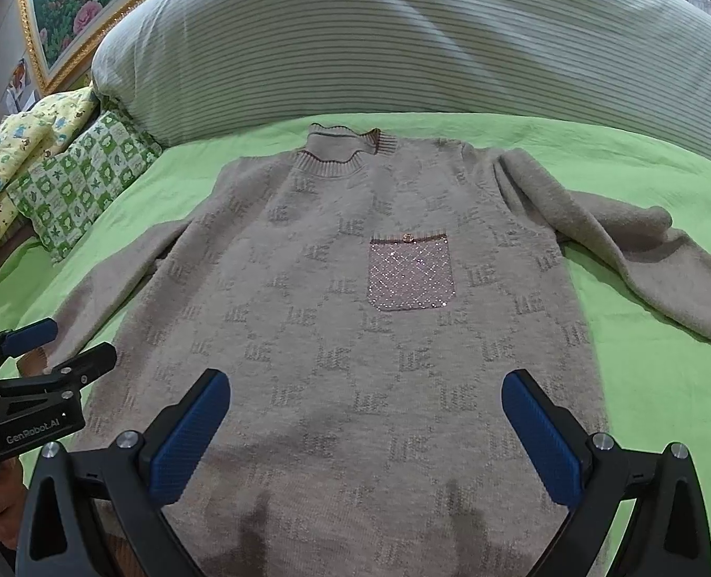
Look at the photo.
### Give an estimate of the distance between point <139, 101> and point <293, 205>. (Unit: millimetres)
517 millimetres

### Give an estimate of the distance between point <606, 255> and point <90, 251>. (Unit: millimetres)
743 millimetres

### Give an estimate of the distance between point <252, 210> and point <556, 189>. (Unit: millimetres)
326 millimetres

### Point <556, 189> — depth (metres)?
0.260 metres

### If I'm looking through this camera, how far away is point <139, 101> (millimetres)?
489 millimetres

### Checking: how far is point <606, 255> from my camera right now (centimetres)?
23.4 centimetres

